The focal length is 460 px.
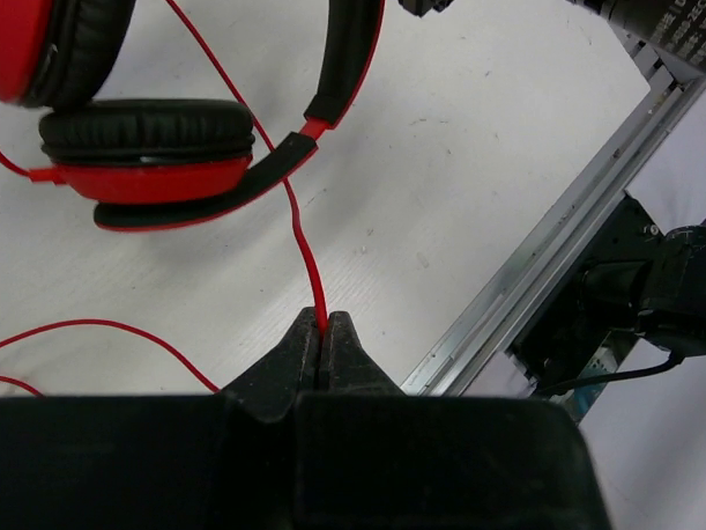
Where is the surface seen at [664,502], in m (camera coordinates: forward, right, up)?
(0.464, 0.320, -0.243)

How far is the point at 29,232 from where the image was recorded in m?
0.285

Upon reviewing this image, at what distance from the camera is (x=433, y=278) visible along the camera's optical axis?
0.380m

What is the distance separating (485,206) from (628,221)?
161 millimetres

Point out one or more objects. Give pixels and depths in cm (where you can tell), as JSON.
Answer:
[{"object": "red over-ear padded headphones", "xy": [145, 177], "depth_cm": 17.4}, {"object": "thin red cable", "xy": [310, 265]}]

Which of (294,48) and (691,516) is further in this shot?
(691,516)

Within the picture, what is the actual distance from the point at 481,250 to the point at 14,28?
34.1cm

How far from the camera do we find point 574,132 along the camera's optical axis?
433 millimetres

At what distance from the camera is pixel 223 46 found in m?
0.329

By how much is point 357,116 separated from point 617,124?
0.275m

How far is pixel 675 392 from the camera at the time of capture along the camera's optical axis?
1.551ft

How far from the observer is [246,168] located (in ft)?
0.693

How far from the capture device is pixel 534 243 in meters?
0.416

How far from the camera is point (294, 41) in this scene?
1.135ft

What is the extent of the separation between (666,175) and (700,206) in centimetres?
5.9

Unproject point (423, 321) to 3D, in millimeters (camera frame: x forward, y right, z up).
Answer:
(376, 58, -46)

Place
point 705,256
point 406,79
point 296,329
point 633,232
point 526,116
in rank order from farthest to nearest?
1. point 633,232
2. point 526,116
3. point 406,79
4. point 705,256
5. point 296,329

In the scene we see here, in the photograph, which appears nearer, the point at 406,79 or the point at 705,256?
the point at 705,256
